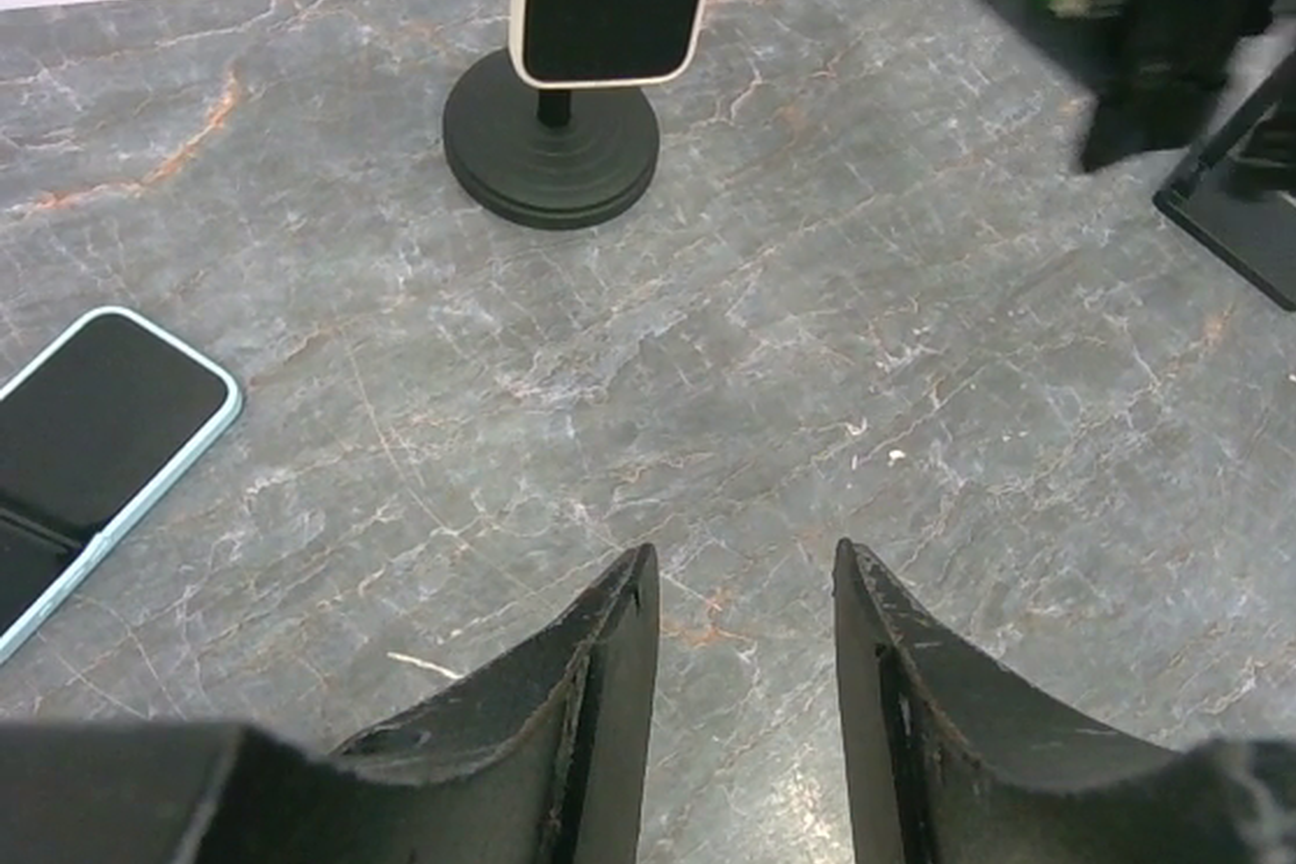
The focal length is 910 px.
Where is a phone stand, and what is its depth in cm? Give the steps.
Pixel: (544, 159)
Opposite edges: (444, 118), (652, 177)
Size in the image = √((652 − 444)² + (177 − 118)²) = 216 px
True size ≈ 10.9 cm
Depth = focal length × true size / size in the image = 910 × 10.9 / 216 = 45.9 cm
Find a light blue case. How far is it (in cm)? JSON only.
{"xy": [105, 542], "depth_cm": 36.6}
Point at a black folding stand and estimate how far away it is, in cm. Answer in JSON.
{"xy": [1262, 235], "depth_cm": 56.8}
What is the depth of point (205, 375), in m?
0.396
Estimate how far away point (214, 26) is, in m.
0.470
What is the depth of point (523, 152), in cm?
46.3
